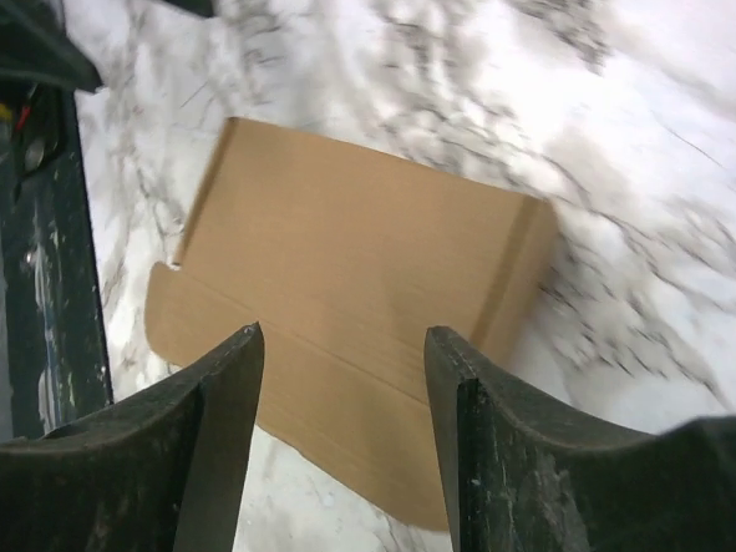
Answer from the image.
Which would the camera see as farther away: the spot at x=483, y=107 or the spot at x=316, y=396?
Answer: The spot at x=483, y=107.
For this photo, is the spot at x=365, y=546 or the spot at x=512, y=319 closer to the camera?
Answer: The closer one is the spot at x=512, y=319.
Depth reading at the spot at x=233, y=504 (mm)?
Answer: Approximately 112 mm.
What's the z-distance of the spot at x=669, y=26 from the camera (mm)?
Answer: Its depth is about 221 mm.
